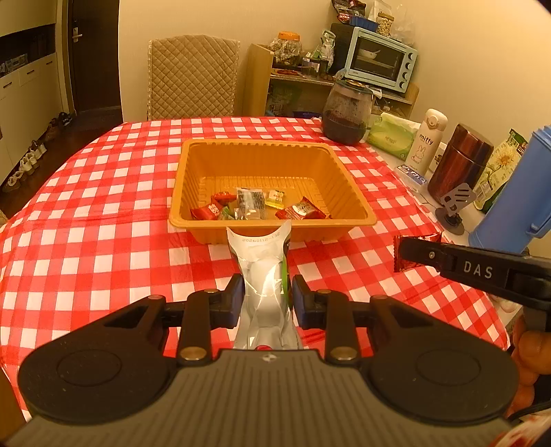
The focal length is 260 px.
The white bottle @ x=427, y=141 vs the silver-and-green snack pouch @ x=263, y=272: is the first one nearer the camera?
No.
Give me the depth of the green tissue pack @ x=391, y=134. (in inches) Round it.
26 inches.
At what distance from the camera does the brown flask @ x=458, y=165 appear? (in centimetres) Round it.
46 centimetres.
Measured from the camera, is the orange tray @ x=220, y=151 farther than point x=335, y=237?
Yes.
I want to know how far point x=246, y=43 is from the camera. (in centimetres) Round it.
115 centimetres.
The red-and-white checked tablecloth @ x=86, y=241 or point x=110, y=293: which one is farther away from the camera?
The red-and-white checked tablecloth @ x=86, y=241.
